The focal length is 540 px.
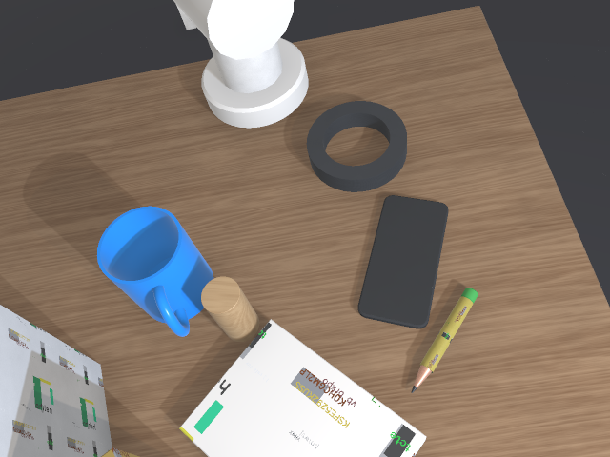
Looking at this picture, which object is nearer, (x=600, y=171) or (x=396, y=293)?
(x=396, y=293)

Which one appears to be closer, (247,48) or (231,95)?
(247,48)

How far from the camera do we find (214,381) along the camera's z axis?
520 mm

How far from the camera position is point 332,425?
0.464m

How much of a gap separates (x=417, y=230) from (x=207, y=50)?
1742 millimetres

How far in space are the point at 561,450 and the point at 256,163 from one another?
424 mm

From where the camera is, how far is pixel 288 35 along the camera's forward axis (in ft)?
6.748

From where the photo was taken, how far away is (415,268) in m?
0.538

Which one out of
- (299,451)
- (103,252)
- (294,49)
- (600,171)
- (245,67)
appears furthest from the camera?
(600,171)

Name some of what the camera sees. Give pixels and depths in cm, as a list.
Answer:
- cylinder [230, 308]: 47.0 cm
- phone [404, 262]: 54.3 cm
- marker [445, 336]: 49.5 cm
- mug [147, 253]: 56.7 cm

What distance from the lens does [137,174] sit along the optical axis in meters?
0.664

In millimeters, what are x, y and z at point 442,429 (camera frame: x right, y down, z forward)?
(119, 174, 468)

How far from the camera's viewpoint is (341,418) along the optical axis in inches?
18.32

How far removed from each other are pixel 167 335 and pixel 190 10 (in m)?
0.333

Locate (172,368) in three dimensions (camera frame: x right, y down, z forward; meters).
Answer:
(-0.130, 0.138, 0.532)

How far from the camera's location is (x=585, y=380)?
47.1 cm

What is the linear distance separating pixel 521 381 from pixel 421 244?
15.7cm

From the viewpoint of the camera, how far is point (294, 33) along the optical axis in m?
2.057
